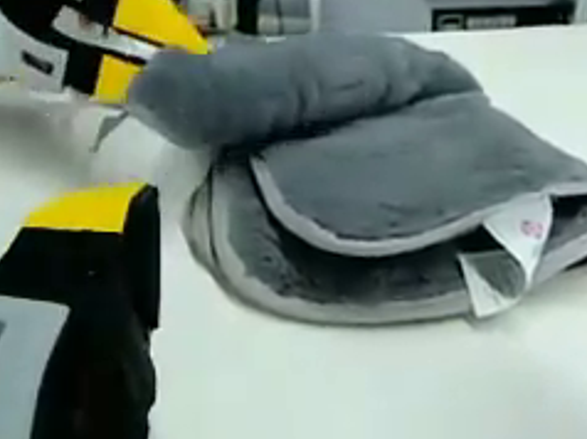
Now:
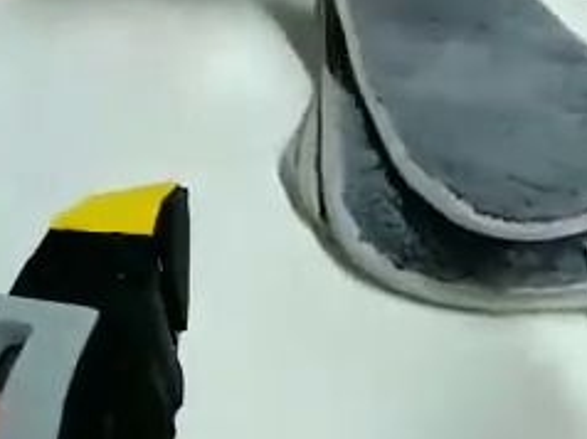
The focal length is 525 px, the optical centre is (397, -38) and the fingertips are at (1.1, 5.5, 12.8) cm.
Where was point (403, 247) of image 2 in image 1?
[282, 277]
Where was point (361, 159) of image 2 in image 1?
[244, 207]
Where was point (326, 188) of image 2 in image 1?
[215, 234]
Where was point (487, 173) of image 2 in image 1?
[356, 205]
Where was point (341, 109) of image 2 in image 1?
[228, 169]
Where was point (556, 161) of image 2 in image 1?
[424, 186]
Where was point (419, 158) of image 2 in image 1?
[292, 200]
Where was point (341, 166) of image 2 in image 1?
[227, 215]
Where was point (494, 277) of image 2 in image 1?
[366, 294]
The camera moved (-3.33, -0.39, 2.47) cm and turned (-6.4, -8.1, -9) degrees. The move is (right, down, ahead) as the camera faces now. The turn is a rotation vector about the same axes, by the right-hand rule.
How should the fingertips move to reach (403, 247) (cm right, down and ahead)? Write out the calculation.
In image 1: (282, 277)
Lens distortion: too large to triangulate
Depth by eye ≈ 14.5 cm
Right of the camera ≈ 0.2 cm
Down from the camera ≈ 8.8 cm
Offset = (right, down, depth) - fingertips = (0.2, 8.8, 14.5) - (1.1, 5.5, 12.8) = (-0.9, 3.3, 1.7) cm
Between the fingers? no
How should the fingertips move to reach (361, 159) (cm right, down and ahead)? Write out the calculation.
In image 1: (244, 207)
Lens distortion: too large to triangulate
Depth by eye ≈ 18.1 cm
Right of the camera ≈ -1.3 cm
Down from the camera ≈ 7.2 cm
Offset = (right, down, depth) - fingertips = (-1.3, 7.2, 18.1) - (1.1, 5.5, 12.8) = (-2.4, 1.7, 5.3) cm
Between the fingers? no
